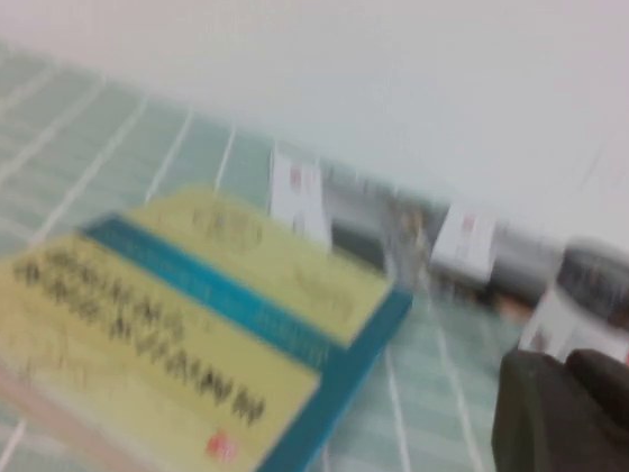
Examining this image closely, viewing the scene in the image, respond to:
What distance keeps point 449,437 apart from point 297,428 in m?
0.128

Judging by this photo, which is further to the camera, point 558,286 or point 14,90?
point 14,90

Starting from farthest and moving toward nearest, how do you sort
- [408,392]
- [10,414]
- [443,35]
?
[443,35] > [408,392] > [10,414]

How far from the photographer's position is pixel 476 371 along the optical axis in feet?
1.689

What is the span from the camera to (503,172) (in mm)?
860

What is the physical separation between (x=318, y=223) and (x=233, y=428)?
357 mm

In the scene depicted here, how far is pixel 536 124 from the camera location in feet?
2.733

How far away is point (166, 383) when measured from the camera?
33.9 centimetres

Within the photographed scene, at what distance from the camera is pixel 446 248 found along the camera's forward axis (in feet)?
2.324

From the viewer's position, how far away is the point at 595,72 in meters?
0.804

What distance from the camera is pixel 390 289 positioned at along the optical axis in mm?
529

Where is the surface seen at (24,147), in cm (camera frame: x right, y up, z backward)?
(-25.2, 7.6, -59.6)

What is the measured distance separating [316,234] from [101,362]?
327 millimetres

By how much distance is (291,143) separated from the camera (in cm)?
85.9

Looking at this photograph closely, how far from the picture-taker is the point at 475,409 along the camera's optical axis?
466 millimetres

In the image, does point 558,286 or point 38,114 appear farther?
point 38,114

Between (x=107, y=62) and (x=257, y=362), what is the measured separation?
57.5 centimetres

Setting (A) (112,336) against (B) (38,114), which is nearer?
(A) (112,336)

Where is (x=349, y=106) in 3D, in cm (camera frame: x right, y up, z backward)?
(4.3, 15.8, -83.6)

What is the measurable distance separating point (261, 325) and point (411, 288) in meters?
0.225

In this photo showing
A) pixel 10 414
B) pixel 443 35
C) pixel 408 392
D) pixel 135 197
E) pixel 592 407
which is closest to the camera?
pixel 592 407

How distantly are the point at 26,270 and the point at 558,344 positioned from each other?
34.7cm

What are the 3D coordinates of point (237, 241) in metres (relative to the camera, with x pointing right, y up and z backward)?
(-0.057, -0.004, -0.504)
